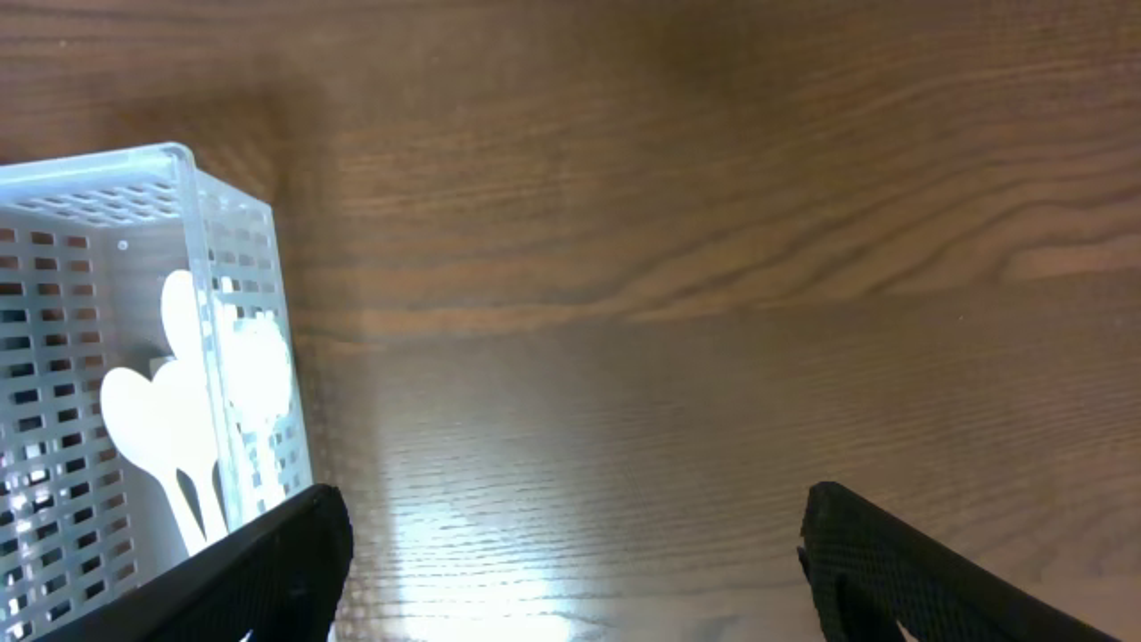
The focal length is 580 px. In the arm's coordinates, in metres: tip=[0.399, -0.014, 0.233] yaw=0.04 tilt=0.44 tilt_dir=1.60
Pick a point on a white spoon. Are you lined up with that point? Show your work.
White spoon: at (136, 419)
Spot straight below the gripper: (565, 384)
Error right in the image ~ -0.240 m
Error up in the image ~ -0.020 m
Image right, in the arm's axes = (cos(yaw), sin(yaw)) = (cos(0.04), sin(0.04)) = (0.999, 0.040)
Image up, in the arm's axes = (-sin(yaw), cos(yaw)) = (-0.040, 0.999)
Move = error right * image right + error up * image up = -0.240 * (0.999, 0.040) + (-0.020) * (-0.040, 0.999) = (-0.239, -0.030) m
Goal = tip + move = (0.399, -0.014) + (-0.239, -0.030) = (0.160, -0.044) m
Length of the move = sqrt((-0.239)**2 + (-0.030)**2) = 0.241 m
Lined up (within 0.02 m)? 0.241 >= 0.02, so no
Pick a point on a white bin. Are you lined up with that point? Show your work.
White bin: at (116, 216)
Spot straight below the gripper: (565, 384)
Error right in the image ~ -0.246 m
Error up in the image ~ 0.093 m
Image right, in the arm's axes = (cos(yaw), sin(yaw)) = (cos(0.04), sin(0.04)) = (0.999, 0.040)
Image up, in the arm's axes = (-sin(yaw), cos(yaw)) = (-0.040, 0.999)
Move = error right * image right + error up * image up = -0.246 * (0.999, 0.040) + 0.093 * (-0.040, 0.999) = (-0.249, 0.083) m
Goal = tip + move = (0.399, -0.014) + (-0.249, 0.083) = (0.150, 0.069) m
Length of the move = sqrt((-0.249)**2 + 0.083**2) = 0.262 m
Lined up (within 0.02 m)? 0.262 >= 0.02, so no
